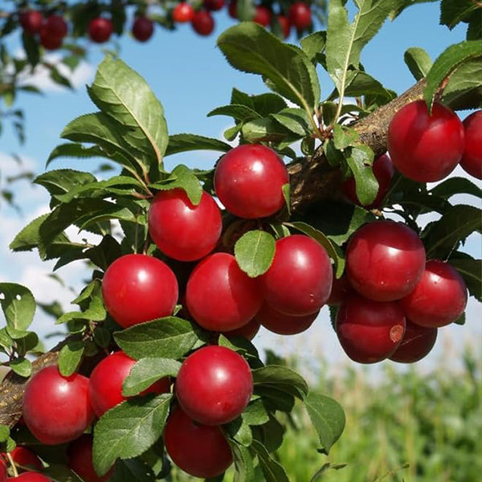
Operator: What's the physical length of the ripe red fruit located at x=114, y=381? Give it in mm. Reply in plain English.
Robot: At its longest, the ripe red fruit located at x=114, y=381 measures roughly 30 mm.
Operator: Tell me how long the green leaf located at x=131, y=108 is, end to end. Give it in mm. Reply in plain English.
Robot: The estimate for the length of the green leaf located at x=131, y=108 is 45 mm.
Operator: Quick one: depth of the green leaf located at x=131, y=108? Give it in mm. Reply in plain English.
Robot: The green leaf located at x=131, y=108 has a depth from the camera of 434 mm.
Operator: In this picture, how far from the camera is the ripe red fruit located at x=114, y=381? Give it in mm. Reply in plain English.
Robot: The range from the camera to the ripe red fruit located at x=114, y=381 is 417 mm.
